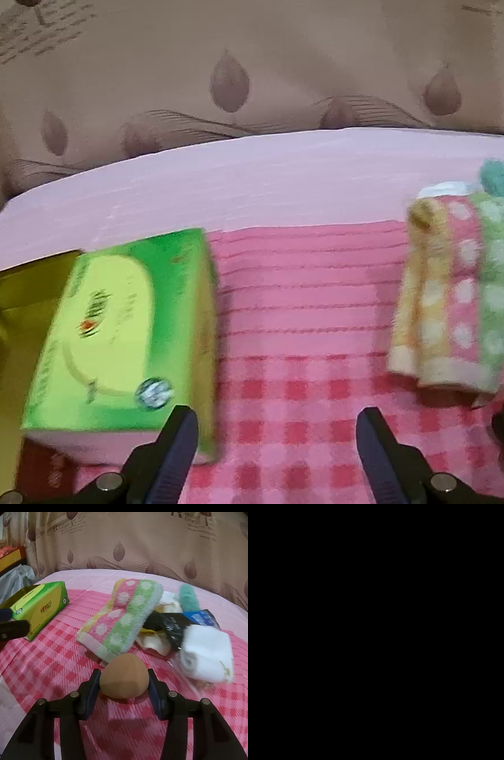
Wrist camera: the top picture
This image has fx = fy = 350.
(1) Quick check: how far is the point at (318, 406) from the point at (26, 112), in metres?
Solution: 0.56 m.
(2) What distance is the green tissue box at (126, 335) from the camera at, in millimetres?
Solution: 179 mm.
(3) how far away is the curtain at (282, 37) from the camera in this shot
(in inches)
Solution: 15 in.
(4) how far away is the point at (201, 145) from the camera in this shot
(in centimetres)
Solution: 45 cm.
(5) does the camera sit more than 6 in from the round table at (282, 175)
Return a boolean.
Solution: True
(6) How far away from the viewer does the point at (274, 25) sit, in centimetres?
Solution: 36 cm.
